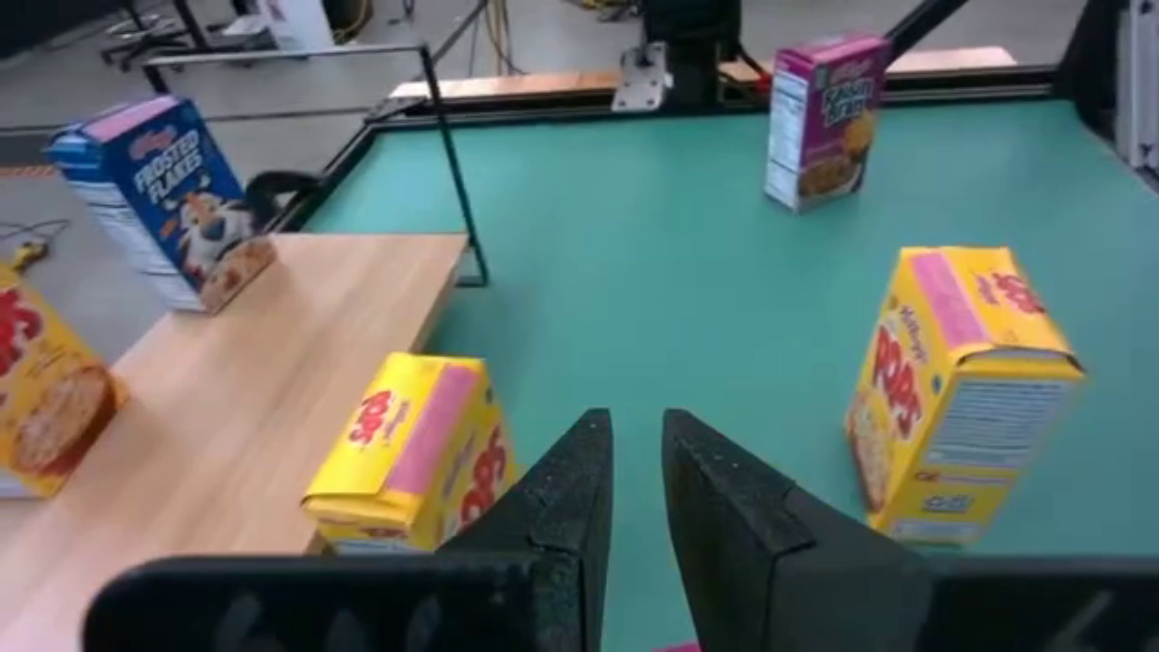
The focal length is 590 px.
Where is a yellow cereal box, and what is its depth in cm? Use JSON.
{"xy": [971, 372], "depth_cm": 19.9}
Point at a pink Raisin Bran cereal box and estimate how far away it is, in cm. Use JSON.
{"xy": [830, 71], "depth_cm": 41.3}
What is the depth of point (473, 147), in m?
0.63
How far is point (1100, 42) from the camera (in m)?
0.52
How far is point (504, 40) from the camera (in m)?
1.24
